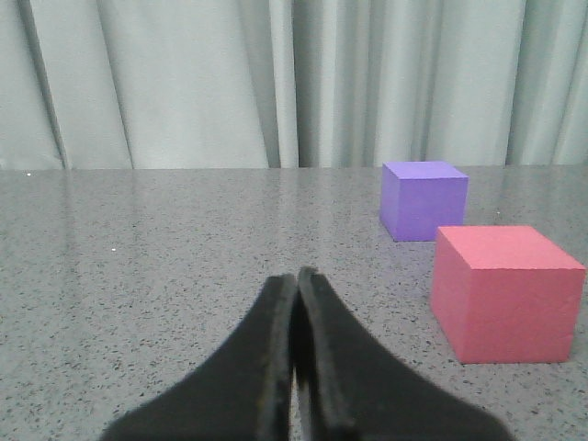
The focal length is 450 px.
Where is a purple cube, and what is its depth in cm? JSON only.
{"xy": [424, 193], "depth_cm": 39.4}
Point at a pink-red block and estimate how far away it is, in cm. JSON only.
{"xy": [507, 294], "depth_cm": 23.9}
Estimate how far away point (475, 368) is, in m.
0.25
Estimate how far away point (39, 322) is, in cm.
29.3
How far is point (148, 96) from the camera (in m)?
0.63
